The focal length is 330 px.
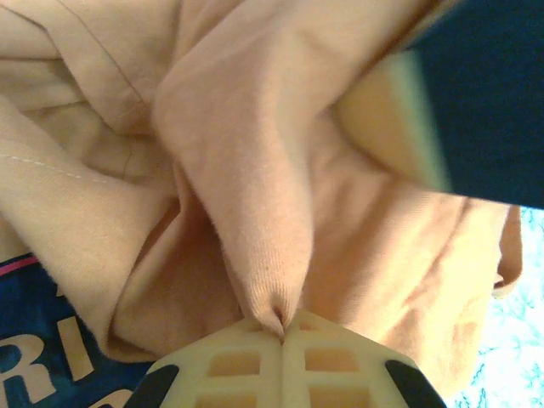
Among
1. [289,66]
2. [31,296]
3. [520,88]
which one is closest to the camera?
[520,88]

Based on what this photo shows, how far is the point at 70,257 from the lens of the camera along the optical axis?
0.084 meters

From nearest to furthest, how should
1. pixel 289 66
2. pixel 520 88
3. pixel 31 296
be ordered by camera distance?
pixel 520 88 → pixel 289 66 → pixel 31 296

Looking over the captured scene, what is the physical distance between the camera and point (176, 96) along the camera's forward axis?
0.092 m

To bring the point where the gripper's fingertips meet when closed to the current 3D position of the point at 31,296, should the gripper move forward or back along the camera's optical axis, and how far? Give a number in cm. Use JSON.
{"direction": "forward", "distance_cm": 1.8}

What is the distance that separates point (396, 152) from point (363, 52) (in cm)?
2.8

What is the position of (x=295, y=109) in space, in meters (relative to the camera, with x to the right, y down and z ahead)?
(0.005, -0.025, 0.086)

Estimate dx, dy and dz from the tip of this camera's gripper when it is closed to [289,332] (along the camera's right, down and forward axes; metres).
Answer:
(0.002, -0.005, -0.018)

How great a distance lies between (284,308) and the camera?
72 millimetres

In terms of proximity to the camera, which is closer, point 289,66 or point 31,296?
point 289,66

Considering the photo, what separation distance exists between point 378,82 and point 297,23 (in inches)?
1.01

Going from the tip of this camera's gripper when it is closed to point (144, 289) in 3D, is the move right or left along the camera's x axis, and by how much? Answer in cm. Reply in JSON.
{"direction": "left", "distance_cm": 4.1}

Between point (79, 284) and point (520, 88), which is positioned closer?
point (520, 88)

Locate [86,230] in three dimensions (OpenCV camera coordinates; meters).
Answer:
(-0.050, 0.007, 0.087)

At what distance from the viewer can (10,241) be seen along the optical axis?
0.373 feet

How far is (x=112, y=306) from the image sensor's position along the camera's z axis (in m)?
0.091

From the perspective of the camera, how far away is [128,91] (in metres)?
0.126

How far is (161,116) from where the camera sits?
3.76 inches

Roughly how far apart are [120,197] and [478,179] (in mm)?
94

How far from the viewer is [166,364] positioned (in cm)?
6.4

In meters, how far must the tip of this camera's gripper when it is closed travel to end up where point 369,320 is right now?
0.026

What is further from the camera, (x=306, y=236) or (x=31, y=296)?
(x=31, y=296)

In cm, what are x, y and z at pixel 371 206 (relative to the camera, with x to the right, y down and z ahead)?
(3.0, 0.0, 10.3)

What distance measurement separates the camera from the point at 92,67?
0.398 feet

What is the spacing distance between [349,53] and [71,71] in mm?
98

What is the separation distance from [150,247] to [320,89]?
6.8 centimetres
